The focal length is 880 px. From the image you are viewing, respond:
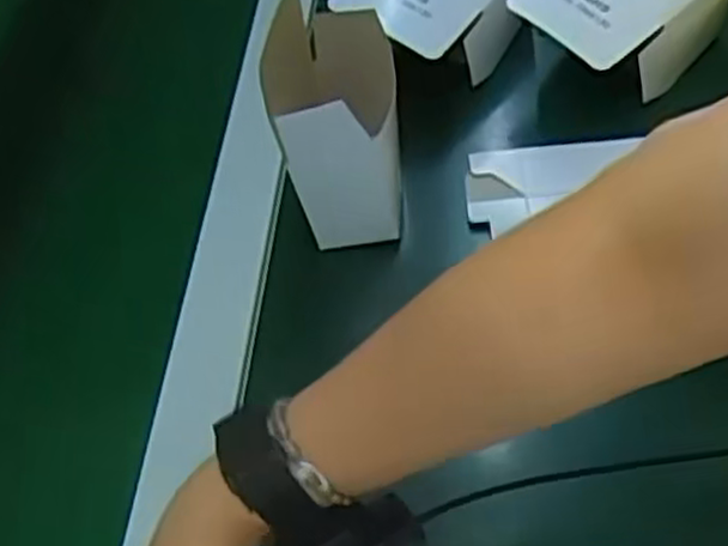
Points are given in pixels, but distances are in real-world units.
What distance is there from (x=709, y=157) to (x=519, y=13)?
41.5 centimetres

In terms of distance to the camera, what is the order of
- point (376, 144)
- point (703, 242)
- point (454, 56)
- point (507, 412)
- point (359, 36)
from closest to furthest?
point (703, 242) < point (507, 412) < point (376, 144) < point (359, 36) < point (454, 56)

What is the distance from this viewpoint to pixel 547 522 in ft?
1.594

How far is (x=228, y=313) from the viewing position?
653mm

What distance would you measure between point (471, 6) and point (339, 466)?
1.534 ft

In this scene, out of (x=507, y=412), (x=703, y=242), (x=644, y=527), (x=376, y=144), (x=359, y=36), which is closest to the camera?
(x=703, y=242)

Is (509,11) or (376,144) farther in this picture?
(509,11)

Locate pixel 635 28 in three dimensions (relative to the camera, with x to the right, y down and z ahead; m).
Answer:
(0.198, -0.177, 0.649)

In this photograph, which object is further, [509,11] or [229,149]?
[509,11]

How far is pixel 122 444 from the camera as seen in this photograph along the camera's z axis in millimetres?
1125

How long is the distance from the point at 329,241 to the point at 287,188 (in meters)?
0.052

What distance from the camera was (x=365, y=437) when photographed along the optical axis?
35.4cm

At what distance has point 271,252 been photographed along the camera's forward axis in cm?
62.2

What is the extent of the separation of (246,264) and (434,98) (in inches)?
8.11

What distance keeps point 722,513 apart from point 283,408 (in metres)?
0.265

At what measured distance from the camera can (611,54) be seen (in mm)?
635

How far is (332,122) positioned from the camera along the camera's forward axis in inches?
21.36

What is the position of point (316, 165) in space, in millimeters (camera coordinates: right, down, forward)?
(-29, -66, 564)

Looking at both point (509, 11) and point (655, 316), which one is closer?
point (655, 316)

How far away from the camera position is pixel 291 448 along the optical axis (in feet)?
1.158

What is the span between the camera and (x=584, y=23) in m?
0.652

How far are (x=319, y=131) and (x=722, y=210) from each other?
30.1 centimetres

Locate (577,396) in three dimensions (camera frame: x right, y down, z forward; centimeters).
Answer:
(8.5, 4.9, 34.0)
